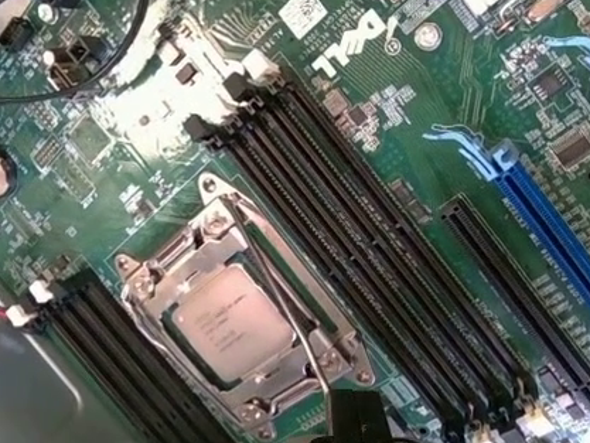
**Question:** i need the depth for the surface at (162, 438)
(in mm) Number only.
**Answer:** 254

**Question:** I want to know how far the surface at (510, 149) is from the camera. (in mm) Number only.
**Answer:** 171

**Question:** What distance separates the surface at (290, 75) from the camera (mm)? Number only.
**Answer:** 187

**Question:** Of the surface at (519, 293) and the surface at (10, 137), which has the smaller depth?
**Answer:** surface at (519, 293)

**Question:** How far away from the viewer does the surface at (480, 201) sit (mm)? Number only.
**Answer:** 186

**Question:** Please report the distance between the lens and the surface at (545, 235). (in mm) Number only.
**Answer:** 171

